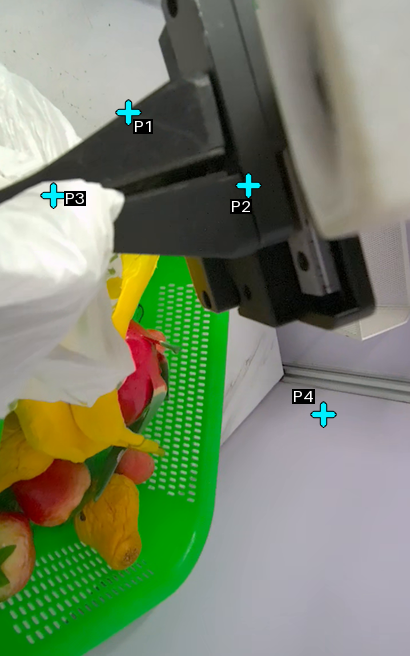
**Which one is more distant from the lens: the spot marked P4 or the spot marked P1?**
the spot marked P4

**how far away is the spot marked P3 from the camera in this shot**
0.08 m

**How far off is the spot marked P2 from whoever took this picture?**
0.09 m

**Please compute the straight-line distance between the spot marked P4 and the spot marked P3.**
0.72 m

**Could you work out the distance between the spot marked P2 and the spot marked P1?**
0.03 m

